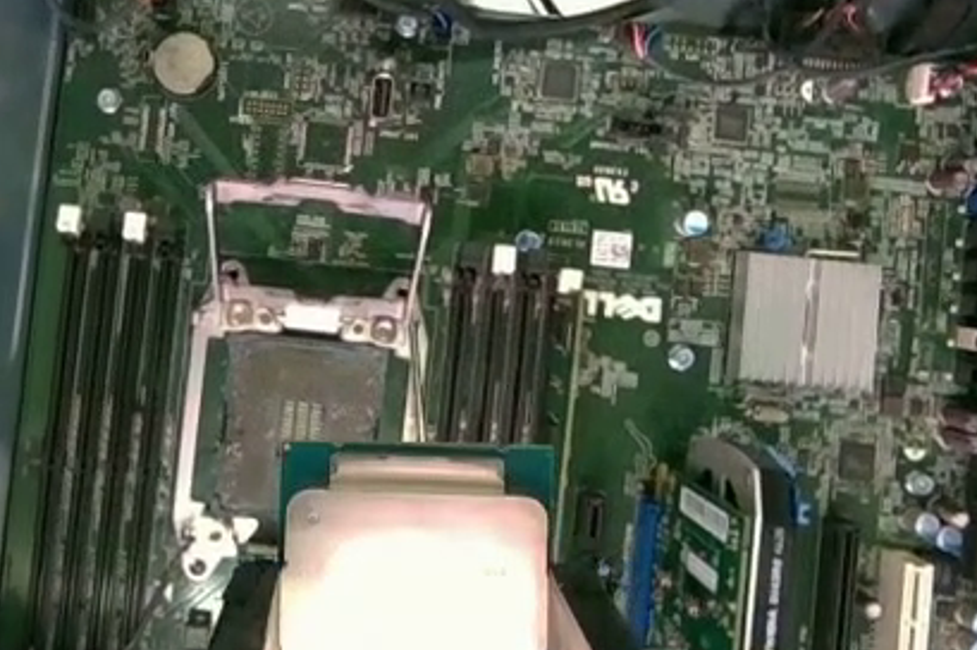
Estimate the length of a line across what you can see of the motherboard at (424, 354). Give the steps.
Physical span ≈ 30.5 cm
Edges: (32, 319), (955, 403)
Apparent span = sqrt((955 - 32)^2 + (403 - 319)^2) = 927 px
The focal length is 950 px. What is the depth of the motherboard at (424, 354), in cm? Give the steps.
Distance from the camera = focal length * physical span / apparent span = 950 * 30.5 / 927 = 31.3 cm
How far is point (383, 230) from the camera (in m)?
0.31
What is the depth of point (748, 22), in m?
0.33
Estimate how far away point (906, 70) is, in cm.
31.5
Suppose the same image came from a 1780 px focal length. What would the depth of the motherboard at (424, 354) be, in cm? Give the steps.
Distance from the camera = focal length * physical span / apparent span = 1780 * 30.5 / 927 = 58.6 cm
